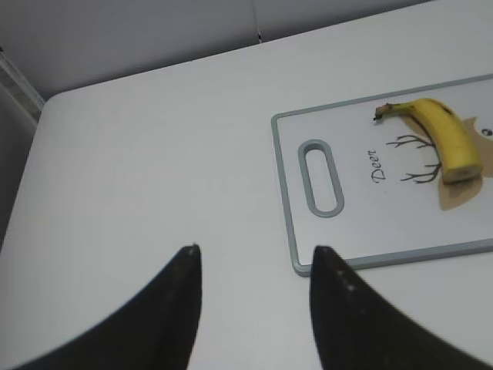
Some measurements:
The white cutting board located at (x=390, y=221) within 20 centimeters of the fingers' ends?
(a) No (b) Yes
(a) No
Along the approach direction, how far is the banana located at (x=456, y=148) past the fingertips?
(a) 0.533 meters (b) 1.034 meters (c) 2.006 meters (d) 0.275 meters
(d) 0.275 meters
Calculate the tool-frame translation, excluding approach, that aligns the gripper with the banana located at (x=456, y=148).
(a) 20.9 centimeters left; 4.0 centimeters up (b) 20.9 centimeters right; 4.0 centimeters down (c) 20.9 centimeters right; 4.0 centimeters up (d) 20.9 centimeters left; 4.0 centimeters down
(b) 20.9 centimeters right; 4.0 centimeters down
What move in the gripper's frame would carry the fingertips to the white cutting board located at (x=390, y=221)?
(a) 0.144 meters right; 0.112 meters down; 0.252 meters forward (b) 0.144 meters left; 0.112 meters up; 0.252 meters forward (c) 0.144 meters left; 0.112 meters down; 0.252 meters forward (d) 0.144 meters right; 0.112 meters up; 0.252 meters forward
(a) 0.144 meters right; 0.112 meters down; 0.252 meters forward
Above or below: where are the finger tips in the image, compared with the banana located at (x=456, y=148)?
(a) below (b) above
(a) below
